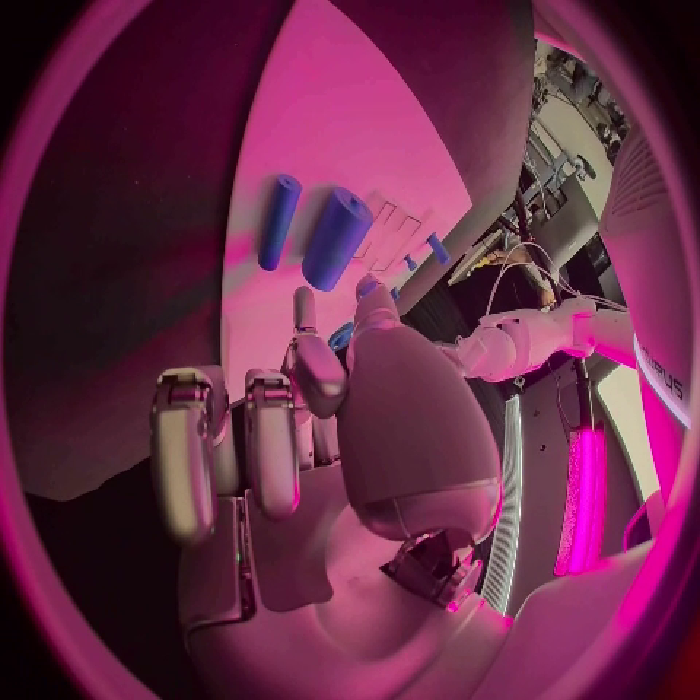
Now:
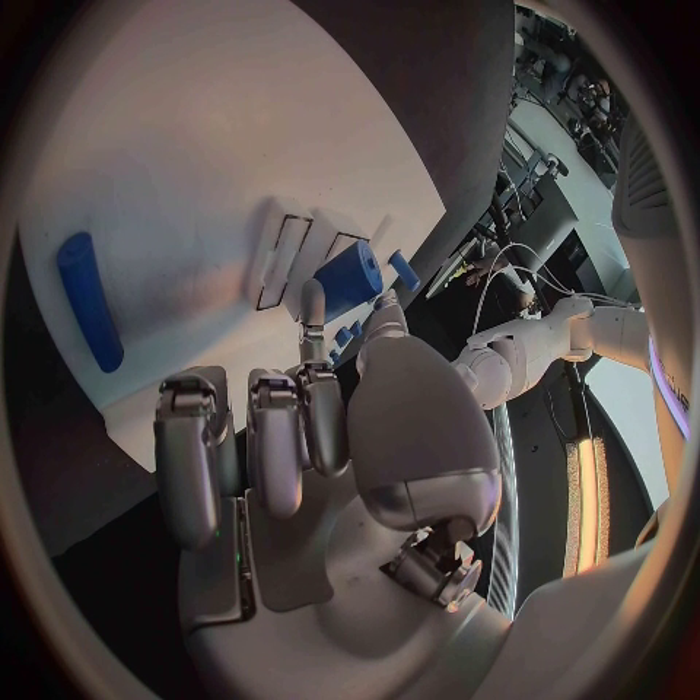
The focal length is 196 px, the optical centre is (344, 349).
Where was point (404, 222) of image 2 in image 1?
[441, 212]
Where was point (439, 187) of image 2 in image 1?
[468, 187]
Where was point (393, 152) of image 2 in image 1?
[441, 167]
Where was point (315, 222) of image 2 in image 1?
[396, 209]
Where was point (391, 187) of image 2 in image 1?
[436, 188]
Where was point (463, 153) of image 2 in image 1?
[488, 163]
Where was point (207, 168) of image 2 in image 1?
[354, 168]
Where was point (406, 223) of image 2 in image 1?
[441, 213]
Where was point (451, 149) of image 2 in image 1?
[479, 161]
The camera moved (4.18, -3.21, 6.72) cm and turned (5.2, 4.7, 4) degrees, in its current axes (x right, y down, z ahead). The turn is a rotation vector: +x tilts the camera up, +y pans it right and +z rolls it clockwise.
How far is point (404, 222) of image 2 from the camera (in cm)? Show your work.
Match in image 1: (441, 212)
Lens distortion: too large to triangulate
Depth by eye ≈ 19.1 cm
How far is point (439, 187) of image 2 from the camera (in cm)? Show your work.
Match in image 1: (468, 187)
Lens distortion: too large to triangulate
Depth by eye ≈ 18.5 cm
